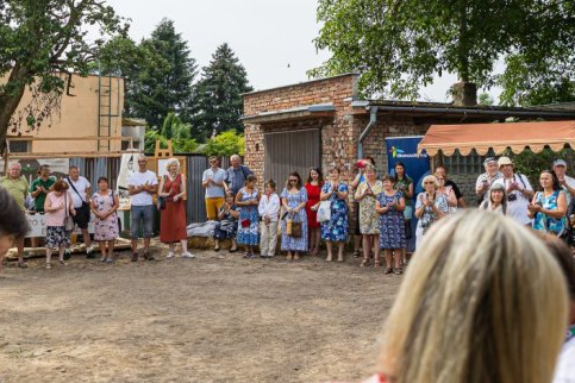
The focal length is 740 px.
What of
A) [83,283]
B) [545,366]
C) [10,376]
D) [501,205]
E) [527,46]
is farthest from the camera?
[527,46]

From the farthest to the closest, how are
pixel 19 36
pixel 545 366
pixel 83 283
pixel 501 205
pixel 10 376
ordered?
pixel 19 36 → pixel 83 283 → pixel 501 205 → pixel 10 376 → pixel 545 366

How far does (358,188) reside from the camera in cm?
1406

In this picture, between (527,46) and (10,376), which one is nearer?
(10,376)

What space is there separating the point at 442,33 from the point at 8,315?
17.2 meters

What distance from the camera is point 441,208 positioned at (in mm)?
11812

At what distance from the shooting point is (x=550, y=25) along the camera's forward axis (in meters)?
23.1

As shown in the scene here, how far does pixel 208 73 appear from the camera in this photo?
57.0 meters

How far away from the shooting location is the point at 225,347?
24.5 ft

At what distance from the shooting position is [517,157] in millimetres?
17706

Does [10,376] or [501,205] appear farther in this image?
[501,205]

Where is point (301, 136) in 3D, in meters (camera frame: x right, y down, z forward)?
(0.34, -1.33, 17.90)

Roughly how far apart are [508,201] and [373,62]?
13.5 meters

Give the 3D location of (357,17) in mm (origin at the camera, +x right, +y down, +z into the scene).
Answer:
(2126, -5303, 22708)

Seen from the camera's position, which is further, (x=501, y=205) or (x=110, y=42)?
(x=110, y=42)

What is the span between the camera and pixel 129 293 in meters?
10.9

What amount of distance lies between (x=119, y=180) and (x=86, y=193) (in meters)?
2.36

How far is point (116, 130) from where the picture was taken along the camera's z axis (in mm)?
33434

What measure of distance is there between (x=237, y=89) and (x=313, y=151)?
39952 millimetres

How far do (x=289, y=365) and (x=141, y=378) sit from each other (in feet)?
4.51

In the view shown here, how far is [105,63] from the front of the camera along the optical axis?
1598 centimetres

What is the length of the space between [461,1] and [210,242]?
919 centimetres

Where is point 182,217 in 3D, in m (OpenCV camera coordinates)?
(-2.21, 0.54, 15.52)
